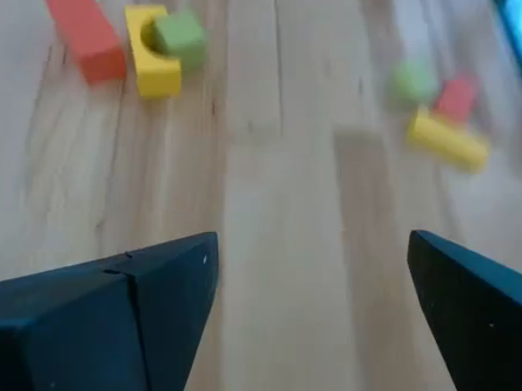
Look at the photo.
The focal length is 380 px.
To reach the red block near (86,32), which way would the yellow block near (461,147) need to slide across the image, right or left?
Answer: Left.
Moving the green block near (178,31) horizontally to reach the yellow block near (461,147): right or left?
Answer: Right.
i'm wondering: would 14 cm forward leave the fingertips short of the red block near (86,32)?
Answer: Yep.
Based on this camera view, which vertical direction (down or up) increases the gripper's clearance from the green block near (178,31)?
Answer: Down.
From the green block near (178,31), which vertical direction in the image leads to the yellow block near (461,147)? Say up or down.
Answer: Down.
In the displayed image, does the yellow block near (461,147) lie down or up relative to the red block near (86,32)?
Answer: Down.
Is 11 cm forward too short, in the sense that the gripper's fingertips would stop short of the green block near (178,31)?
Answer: Yep.
